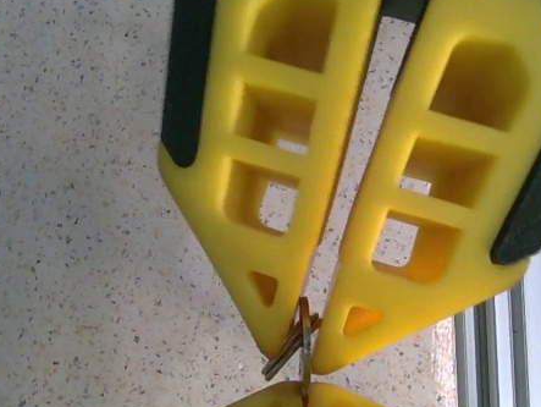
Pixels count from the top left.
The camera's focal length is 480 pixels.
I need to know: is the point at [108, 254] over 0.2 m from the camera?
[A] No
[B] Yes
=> [B]
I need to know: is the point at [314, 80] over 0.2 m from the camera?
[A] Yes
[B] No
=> [B]
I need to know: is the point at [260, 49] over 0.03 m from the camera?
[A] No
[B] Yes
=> [B]
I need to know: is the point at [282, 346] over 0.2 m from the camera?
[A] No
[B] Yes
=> [A]
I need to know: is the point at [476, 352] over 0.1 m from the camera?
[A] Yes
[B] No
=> [A]
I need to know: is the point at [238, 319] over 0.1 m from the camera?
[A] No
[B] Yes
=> [B]
